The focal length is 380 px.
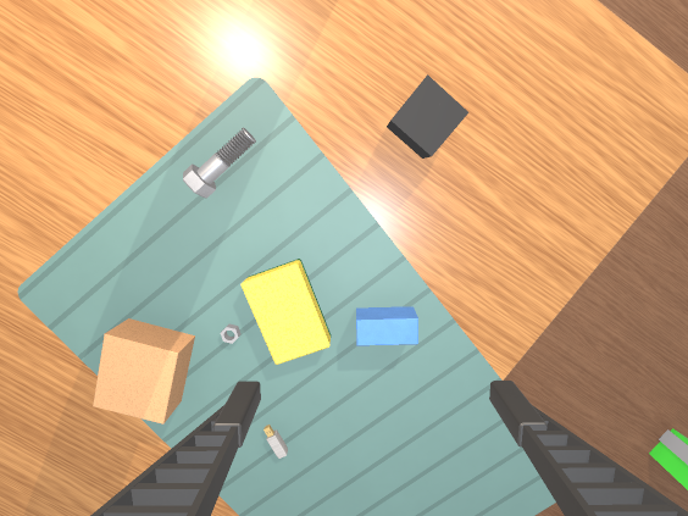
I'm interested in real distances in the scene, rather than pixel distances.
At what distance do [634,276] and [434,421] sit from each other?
1.24 metres

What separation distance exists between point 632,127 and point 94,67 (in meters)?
0.58

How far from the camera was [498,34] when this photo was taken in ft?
1.28

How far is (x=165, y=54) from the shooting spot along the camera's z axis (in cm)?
40.4

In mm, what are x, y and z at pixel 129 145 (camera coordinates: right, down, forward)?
(-234, -123, 425)

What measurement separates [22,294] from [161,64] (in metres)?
0.32

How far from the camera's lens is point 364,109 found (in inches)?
16.11

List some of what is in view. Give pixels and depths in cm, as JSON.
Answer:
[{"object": "block", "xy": [387, 326], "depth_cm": 41.6}, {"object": "sponge", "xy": [287, 311], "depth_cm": 42.7}, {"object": "bolt", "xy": [217, 165], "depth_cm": 40.0}, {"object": "box", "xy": [143, 370], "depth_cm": 42.8}, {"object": "nut", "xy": [227, 337], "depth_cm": 46.2}, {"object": "plug", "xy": [276, 442], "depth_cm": 48.2}]

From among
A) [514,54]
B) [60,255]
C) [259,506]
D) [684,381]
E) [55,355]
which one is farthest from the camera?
[684,381]

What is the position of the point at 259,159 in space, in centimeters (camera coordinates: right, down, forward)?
(-9.2, -10.8, 42.2)

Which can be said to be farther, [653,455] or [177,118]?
[653,455]

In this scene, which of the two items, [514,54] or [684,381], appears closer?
[514,54]

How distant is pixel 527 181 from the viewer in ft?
1.38

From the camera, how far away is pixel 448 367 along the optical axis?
18.42 inches

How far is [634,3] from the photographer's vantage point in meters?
1.14

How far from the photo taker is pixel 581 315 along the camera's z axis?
4.450 feet

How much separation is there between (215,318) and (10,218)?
0.26 m

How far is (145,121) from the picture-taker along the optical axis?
16.49 inches
